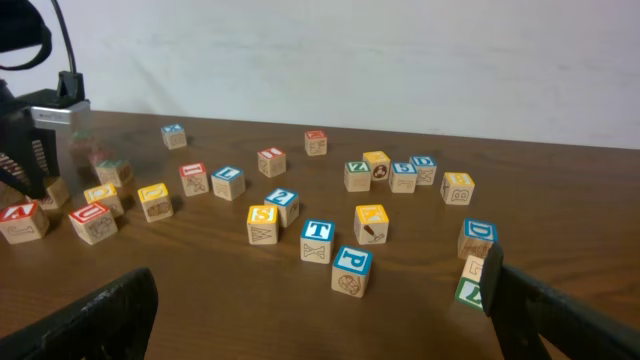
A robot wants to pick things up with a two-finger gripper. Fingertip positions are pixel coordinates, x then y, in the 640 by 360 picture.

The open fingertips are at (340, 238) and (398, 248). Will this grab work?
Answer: No

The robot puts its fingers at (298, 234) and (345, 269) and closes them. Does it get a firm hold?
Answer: No

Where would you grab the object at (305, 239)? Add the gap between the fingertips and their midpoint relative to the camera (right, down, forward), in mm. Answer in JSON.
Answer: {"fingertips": [[290, 260], [341, 238]], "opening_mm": 61, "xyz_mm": [0, 72, 330]}

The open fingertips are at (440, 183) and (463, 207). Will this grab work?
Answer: Yes

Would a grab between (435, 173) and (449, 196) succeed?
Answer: No

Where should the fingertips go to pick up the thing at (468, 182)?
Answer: [[427, 196], [485, 200]]

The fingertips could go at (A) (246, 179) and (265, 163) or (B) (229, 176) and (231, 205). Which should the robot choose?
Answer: B

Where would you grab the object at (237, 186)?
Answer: [[195, 195], [262, 189]]

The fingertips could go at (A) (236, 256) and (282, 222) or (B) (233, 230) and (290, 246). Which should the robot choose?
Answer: B

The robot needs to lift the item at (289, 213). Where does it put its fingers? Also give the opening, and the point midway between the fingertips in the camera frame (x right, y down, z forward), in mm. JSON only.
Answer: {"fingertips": [[242, 228], [305, 214]], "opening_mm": 74, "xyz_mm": [-48, 48, 367]}

